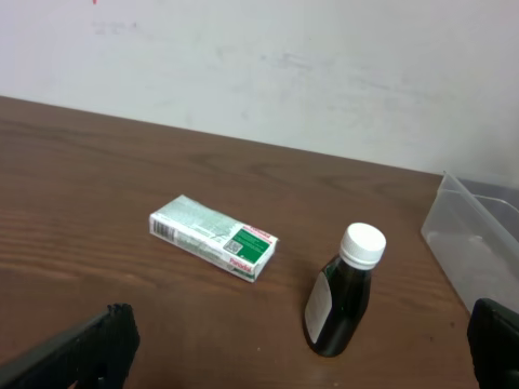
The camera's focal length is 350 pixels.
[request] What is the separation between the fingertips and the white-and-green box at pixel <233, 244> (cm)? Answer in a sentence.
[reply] The distance separating the white-and-green box at pixel <233, 244> from the fingertips is 24.7 centimetres.
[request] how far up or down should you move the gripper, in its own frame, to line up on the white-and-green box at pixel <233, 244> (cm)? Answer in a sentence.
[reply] The gripper's vertical error to the white-and-green box at pixel <233, 244>, expressed in its own frame, is 11.8 centimetres down.
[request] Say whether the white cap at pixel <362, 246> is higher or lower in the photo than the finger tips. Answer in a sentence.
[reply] The white cap at pixel <362, 246> is higher in the photo.
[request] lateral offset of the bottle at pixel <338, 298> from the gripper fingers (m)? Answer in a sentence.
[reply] The sideways correction needed to align the end effector with the bottle at pixel <338, 298> is 0.034 metres to the right.
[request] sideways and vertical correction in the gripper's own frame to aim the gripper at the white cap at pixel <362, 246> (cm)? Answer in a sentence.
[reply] Aligning the claw with the white cap at pixel <362, 246> in the gripper frame takes 4.8 centimetres to the right and 6.6 centimetres down.
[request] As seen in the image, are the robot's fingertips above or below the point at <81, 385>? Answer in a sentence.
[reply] In the image, the robot's fingertips are above the point at <81, 385>.
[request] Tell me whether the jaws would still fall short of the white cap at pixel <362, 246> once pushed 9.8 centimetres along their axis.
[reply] yes
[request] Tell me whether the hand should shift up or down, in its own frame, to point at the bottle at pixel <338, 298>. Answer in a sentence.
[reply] In the end effector's frame, pointing straight at the bottle at pixel <338, 298> requires the gripper to move down.
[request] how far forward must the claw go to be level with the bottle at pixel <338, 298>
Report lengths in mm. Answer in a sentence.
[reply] Along the gripper's pointing direction, the bottle at pixel <338, 298> lies ahead of the fingertips by 130 millimetres.
